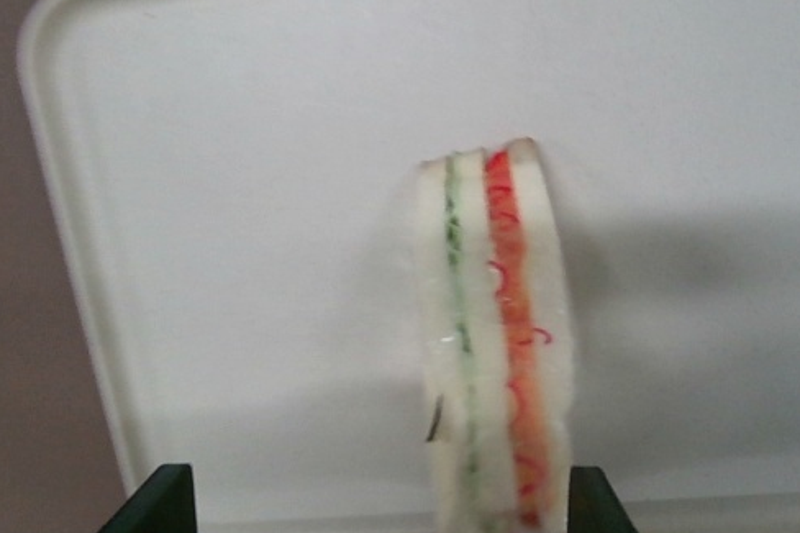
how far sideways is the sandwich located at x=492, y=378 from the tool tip Right: 0.030 metres
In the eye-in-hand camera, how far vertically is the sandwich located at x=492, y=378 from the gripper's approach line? Up: 0.014 metres
